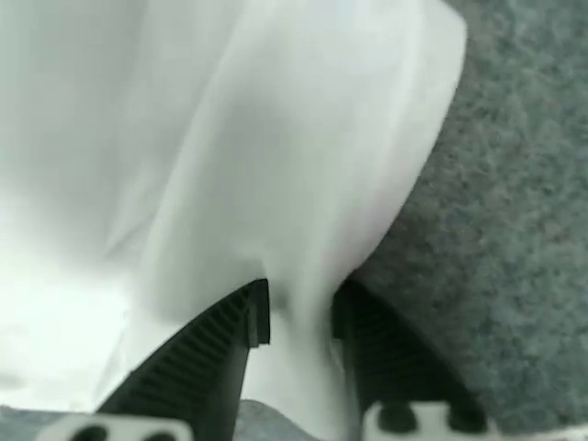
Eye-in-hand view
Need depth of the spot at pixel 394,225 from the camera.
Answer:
~4.7 in
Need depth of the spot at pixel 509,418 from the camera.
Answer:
~5.3 in
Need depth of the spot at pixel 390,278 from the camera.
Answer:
~4.8 in
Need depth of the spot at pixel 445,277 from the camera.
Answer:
~4.8 in
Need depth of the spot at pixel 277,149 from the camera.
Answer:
~5.1 in
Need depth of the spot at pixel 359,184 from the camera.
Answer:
~4.8 in
